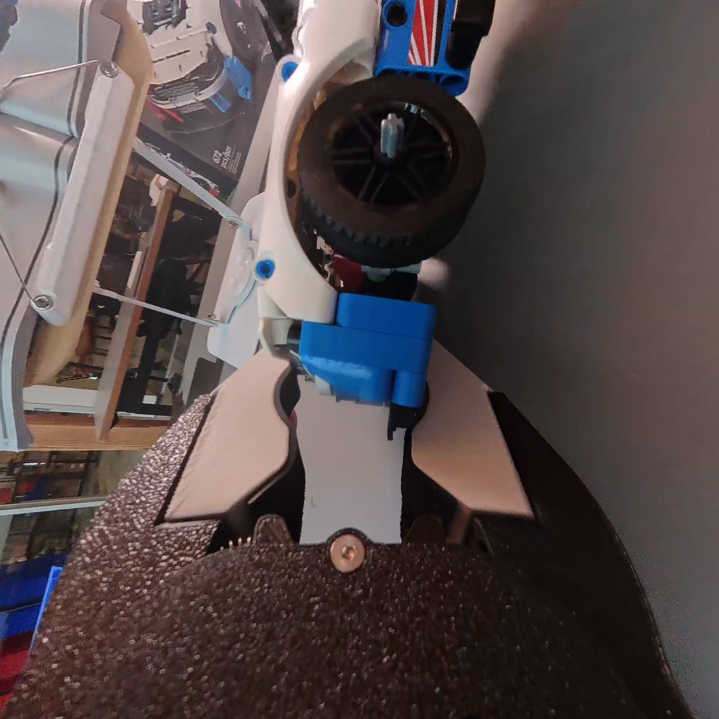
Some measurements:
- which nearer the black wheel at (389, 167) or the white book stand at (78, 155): The black wheel
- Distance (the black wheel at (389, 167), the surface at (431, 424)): 67 mm
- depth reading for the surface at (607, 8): 138 mm
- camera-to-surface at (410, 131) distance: 76 mm
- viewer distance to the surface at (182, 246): 1632 mm
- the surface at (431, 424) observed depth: 83 mm
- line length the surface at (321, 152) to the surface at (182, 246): 1910 mm
